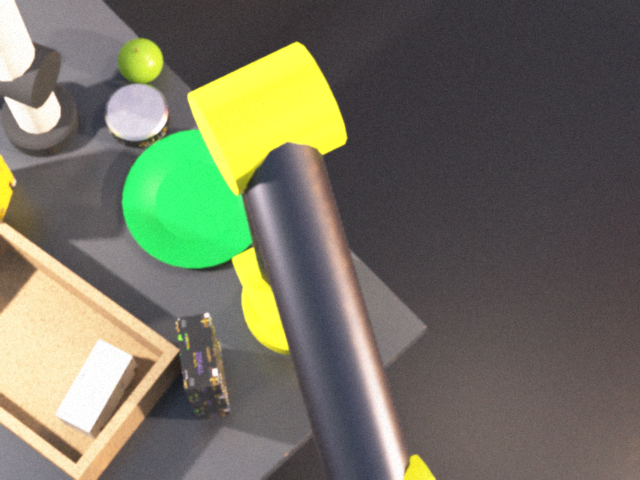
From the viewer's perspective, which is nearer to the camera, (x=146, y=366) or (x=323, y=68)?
(x=146, y=366)

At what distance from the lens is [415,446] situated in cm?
280.3

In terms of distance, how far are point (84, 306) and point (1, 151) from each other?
9.98 inches

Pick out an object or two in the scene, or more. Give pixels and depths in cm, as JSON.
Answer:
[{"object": "plate", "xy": [184, 204], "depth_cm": 198.6}, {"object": "can", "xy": [137, 115], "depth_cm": 199.6}]

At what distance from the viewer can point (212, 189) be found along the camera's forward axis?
199.2 cm

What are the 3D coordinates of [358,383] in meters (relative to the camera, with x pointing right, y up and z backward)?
(0.035, -0.131, -1.355)

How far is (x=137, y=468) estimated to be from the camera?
6.156 ft

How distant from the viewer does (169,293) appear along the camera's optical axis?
195.0 centimetres

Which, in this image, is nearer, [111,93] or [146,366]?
[146,366]

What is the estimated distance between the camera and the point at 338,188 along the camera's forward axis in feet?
9.760

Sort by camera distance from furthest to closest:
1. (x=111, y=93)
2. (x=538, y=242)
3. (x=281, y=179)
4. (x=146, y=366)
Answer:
(x=538, y=242) > (x=111, y=93) > (x=146, y=366) > (x=281, y=179)

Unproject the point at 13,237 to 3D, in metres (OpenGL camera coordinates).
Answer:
(-0.391, 0.003, -1.900)

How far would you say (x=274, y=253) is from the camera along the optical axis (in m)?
1.377

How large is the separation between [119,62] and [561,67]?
4.246ft

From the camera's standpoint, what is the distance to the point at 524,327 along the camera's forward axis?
2874mm

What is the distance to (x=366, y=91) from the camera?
304.3 cm

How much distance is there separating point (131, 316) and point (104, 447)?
166 millimetres

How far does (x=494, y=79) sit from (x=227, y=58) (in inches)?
21.66
